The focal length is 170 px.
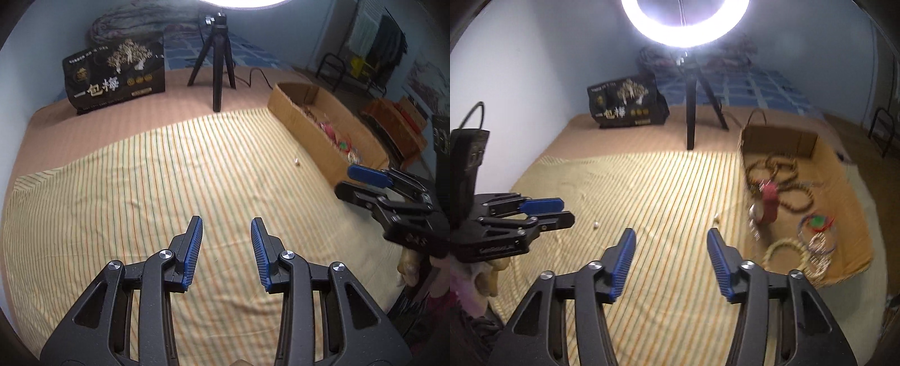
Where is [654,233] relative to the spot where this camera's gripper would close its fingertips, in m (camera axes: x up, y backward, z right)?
(-0.028, -0.108, -0.025)

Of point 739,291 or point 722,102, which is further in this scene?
point 722,102

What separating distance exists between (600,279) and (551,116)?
714 mm

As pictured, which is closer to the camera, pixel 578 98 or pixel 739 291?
pixel 739 291

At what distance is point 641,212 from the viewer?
0.872 feet

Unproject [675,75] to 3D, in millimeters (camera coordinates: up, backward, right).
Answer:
(719, -950, 27)

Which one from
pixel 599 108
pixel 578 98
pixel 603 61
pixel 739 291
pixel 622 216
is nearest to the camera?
pixel 739 291

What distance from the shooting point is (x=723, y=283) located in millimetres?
74

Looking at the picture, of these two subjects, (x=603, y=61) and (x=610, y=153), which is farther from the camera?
(x=603, y=61)

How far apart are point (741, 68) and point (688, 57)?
0.825 m

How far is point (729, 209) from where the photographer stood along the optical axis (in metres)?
0.241

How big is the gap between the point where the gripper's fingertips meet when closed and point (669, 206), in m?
0.137

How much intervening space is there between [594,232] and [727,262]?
0.763 ft

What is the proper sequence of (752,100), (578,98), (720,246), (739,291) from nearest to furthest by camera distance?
(739,291)
(720,246)
(752,100)
(578,98)

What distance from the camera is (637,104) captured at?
1.397 feet

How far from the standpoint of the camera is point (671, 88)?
73.5 cm

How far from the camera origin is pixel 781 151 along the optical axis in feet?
0.933

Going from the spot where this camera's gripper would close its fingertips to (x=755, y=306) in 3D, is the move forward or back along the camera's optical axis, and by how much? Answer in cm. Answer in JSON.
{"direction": "back", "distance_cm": 8.1}

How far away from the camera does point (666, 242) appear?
0.225 m

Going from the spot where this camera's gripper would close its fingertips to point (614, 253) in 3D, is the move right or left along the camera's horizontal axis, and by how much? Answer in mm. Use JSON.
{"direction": "left", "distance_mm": 32}

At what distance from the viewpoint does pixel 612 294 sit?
6.2 cm

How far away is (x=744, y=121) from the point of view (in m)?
0.411

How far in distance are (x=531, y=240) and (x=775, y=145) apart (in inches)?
15.19

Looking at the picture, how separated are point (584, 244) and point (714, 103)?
0.383m

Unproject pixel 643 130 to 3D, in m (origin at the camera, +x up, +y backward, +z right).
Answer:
(0.158, -0.457, -0.078)

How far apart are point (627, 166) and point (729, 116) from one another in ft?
1.018

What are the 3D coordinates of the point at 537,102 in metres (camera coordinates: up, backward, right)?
(0.315, -0.442, -0.502)
